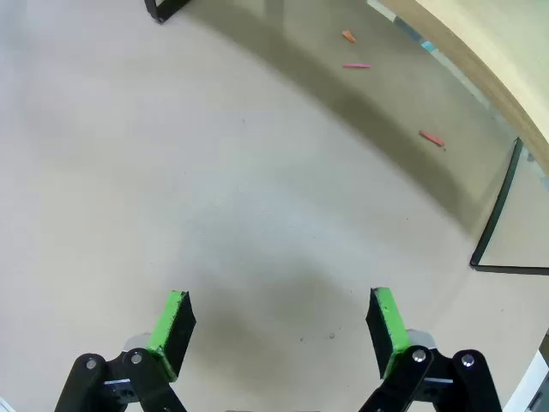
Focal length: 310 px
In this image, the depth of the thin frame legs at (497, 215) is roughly 27.2cm.
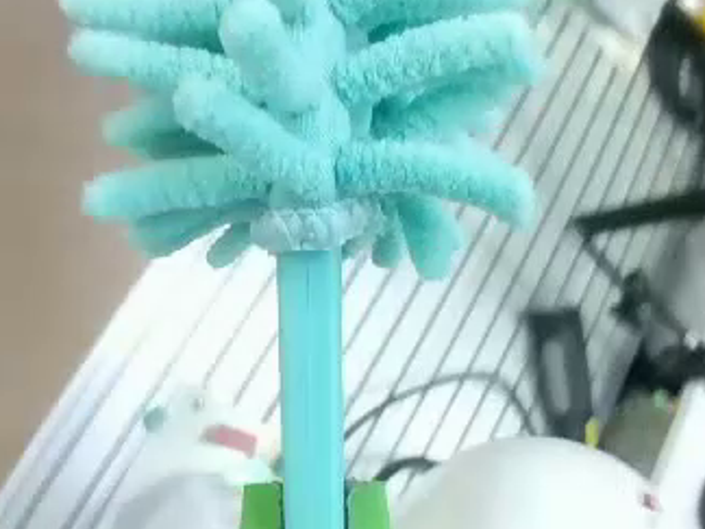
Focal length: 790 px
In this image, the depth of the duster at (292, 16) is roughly 10.1cm.
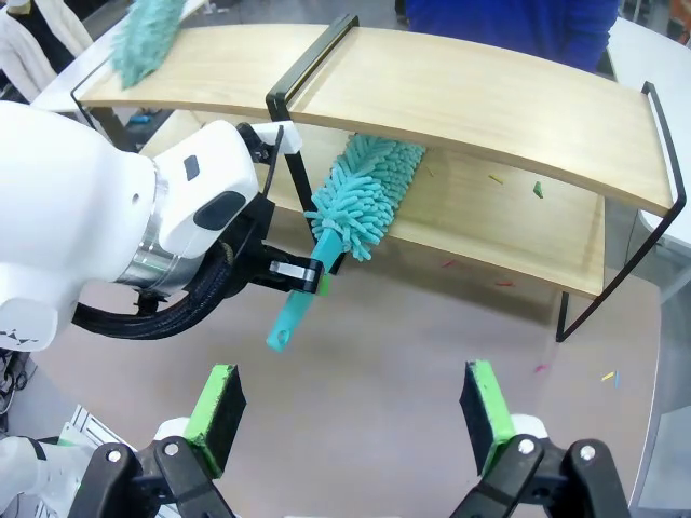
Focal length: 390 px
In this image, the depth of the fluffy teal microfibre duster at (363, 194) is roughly 42.8cm.
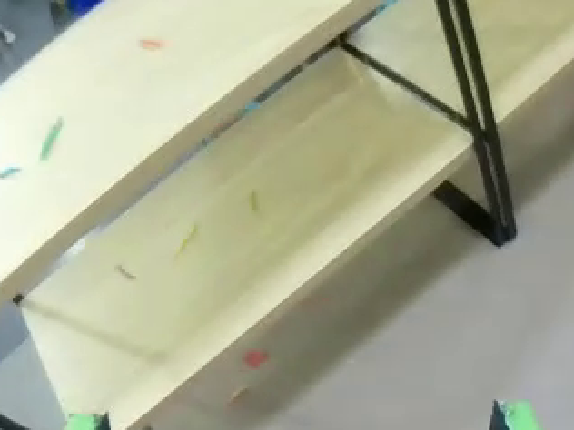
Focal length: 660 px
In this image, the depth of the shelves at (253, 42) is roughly 37.4cm.
